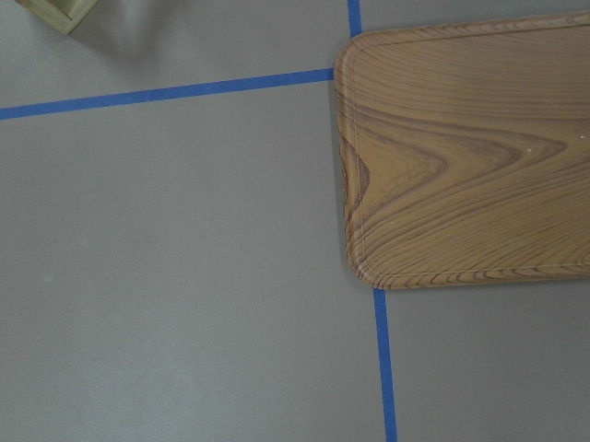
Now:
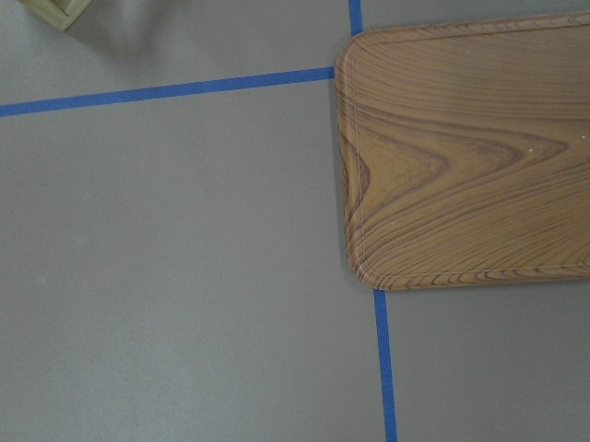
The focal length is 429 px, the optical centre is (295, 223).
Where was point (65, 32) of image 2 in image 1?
[69, 36]
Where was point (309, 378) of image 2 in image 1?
[309, 376]
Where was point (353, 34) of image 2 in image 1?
[352, 35]
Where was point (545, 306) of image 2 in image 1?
[544, 305]
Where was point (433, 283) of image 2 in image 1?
[432, 282]
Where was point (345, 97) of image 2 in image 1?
[344, 98]
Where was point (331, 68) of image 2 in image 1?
[330, 70]
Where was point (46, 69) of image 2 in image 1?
[50, 72]
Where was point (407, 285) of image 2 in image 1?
[407, 285]
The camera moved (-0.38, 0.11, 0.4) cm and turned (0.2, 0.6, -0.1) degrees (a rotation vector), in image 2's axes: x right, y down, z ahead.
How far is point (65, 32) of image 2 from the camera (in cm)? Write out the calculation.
Same point in image 1: (69, 36)
Lens distortion: small
Without the rotation = (69, 36) rotated by (-0.2, -0.6, 0.1) degrees = (64, 36)
Disparity in y = 36 - 32 = 4 px, too small to triangulate
Depth ≈ 38.2 cm
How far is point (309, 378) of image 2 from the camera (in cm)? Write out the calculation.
Same point in image 1: (309, 376)
Lens distortion: small
Without the rotation = (309, 376) rotated by (-0.2, -0.6, 0.1) degrees = (304, 378)
Disparity in x = 304 - 309 = -5 px, too small to triangulate
Depth ≈ 38.4 cm
